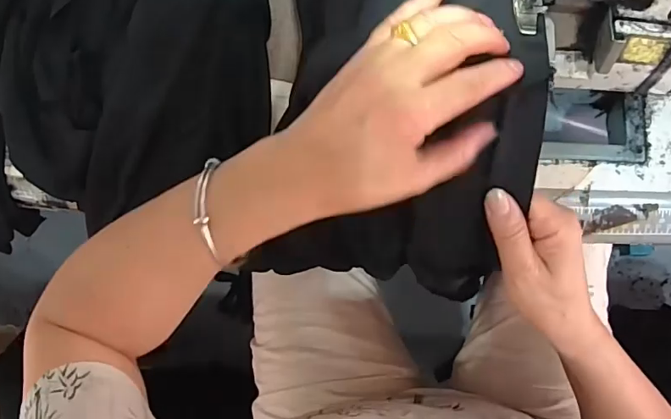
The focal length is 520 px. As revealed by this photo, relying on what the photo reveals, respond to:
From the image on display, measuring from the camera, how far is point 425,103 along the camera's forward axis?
24.6cm

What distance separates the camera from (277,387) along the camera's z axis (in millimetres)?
563

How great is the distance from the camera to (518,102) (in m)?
0.284

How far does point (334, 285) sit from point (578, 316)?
0.315 metres

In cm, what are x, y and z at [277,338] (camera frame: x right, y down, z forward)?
(-6.8, 14.4, 57.0)

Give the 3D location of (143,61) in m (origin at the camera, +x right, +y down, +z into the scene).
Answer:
(-0.157, -0.112, 0.382)

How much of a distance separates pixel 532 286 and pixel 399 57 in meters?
0.159

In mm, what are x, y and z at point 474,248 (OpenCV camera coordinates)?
(93, 27, 341)

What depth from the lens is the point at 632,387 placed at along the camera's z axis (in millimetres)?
317

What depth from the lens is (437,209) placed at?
33.0 cm

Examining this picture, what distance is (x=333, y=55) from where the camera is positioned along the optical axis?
329mm

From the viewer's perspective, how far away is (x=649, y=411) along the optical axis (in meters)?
0.313

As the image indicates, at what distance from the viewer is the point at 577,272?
29.9 cm

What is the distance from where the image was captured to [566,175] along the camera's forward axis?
365mm
